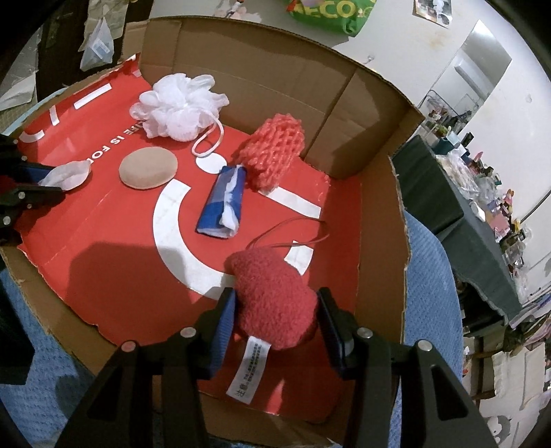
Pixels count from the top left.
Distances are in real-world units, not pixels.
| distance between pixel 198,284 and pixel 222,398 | 7.4 cm. |
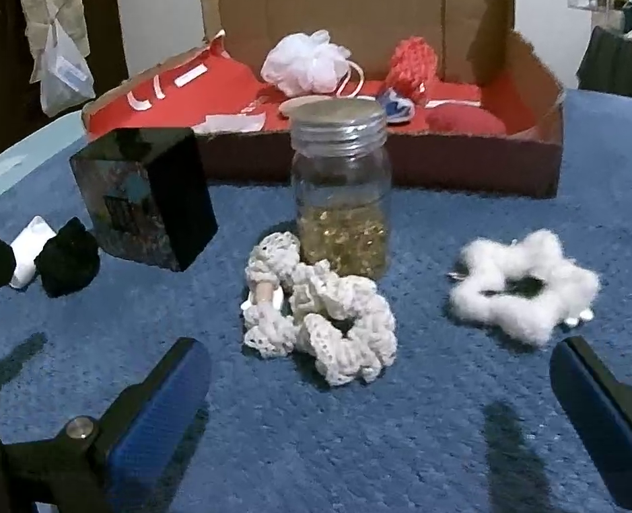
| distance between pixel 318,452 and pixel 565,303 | 10.9 cm. |
